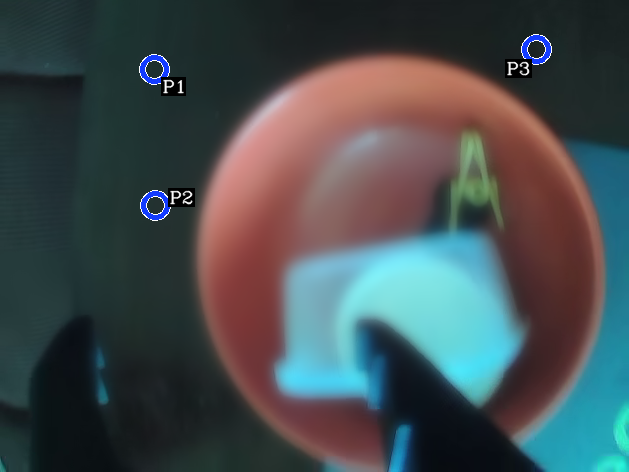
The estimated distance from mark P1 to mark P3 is 240 mm.
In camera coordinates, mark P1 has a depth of 250 mm.
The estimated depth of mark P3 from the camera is 175 mm.
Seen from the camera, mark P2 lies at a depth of 258 mm.
